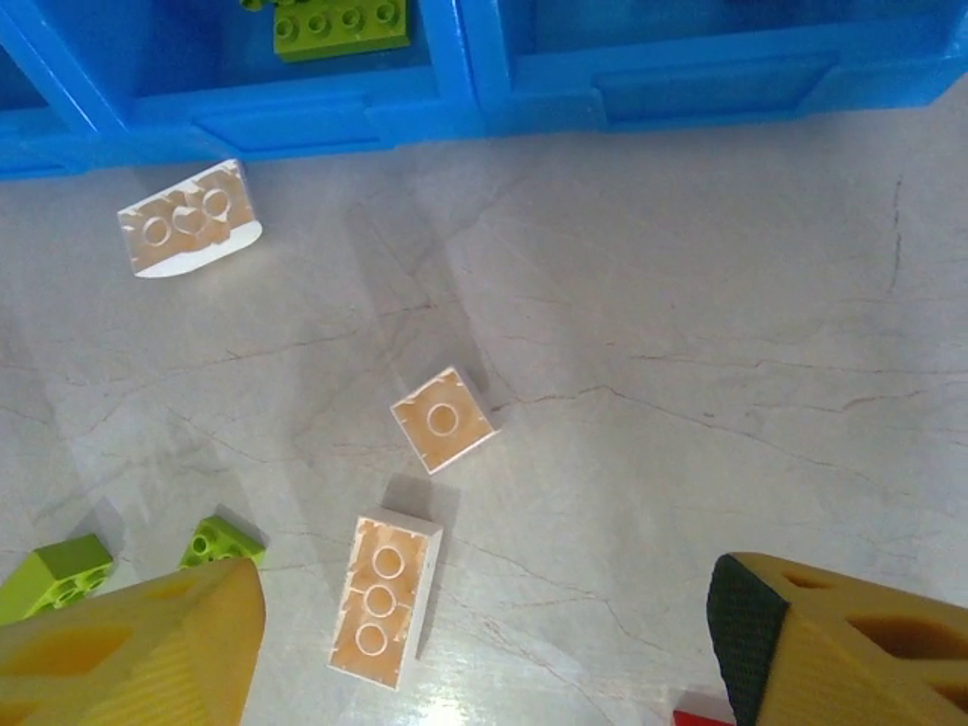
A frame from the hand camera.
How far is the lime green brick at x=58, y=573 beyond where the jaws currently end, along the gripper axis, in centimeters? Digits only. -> 12.6
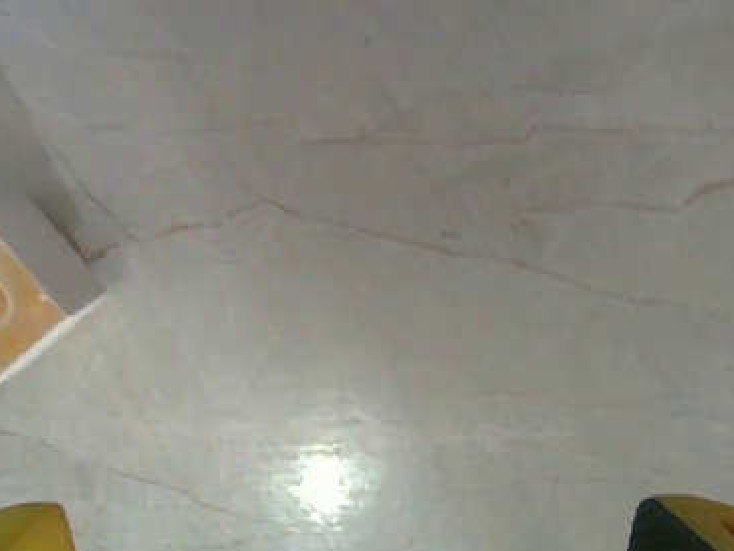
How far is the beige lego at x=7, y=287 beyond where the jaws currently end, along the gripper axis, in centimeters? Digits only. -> 8.7
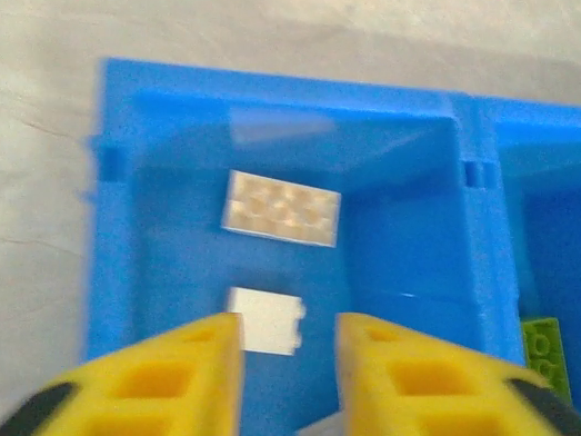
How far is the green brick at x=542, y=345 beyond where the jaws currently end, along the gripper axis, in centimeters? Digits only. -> 14.1
